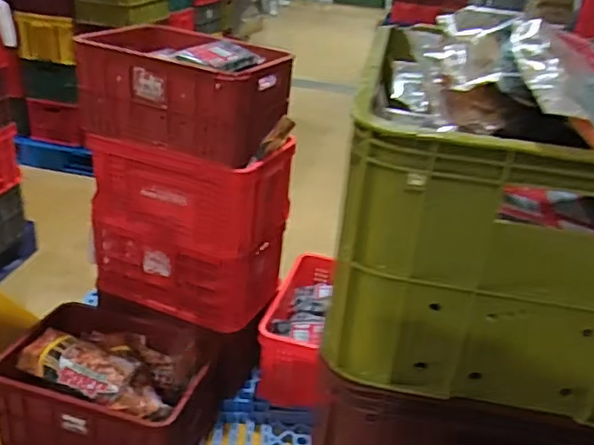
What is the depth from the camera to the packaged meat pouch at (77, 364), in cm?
153.3
